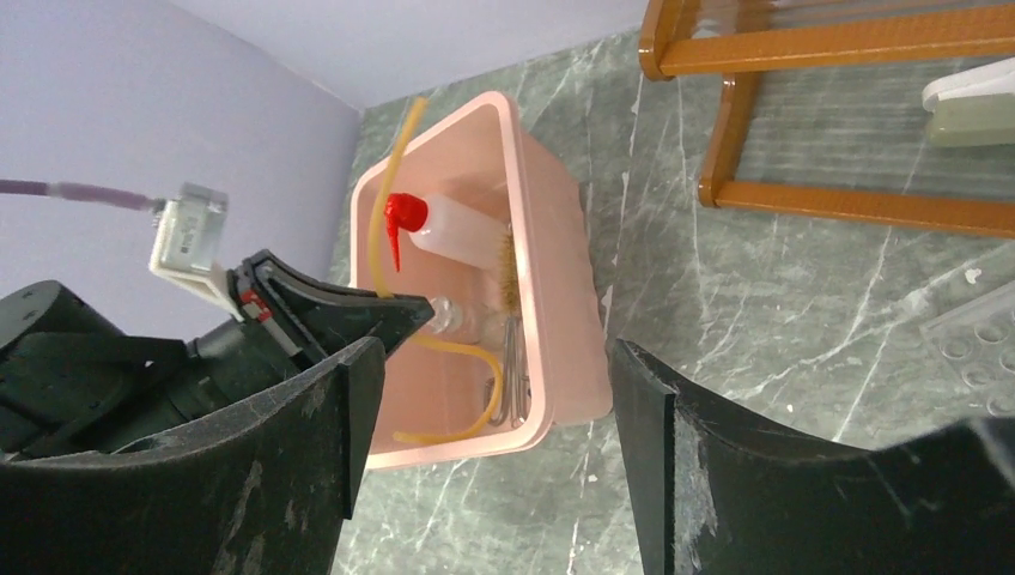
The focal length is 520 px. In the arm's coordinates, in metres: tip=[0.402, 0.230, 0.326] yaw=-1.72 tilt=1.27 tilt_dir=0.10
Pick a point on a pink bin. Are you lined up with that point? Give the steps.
Pink bin: at (476, 161)
Spot straight below the gripper: (773, 412)
Error right in the image ≈ -0.215 m
Error up in the image ≈ 0.245 m
Image right, in the arm's axes = (cos(yaw), sin(yaw)) = (cos(-1.72), sin(-1.72)) = (-0.149, -0.989)
Image up, in the arm's axes = (-sin(yaw), cos(yaw)) = (0.989, -0.149)
Move = error right × image right + error up × image up = -0.215 × (-0.149, -0.989) + 0.245 × (0.989, -0.149) = (0.274, 0.176) m
New position = tip + move = (0.402, 0.230) + (0.274, 0.176) = (0.676, 0.406) m
Distance to move = √(0.274² + 0.176²) = 0.326 m
Lined up (within 0.02 m)? 0.326 ≥ 0.02, so no
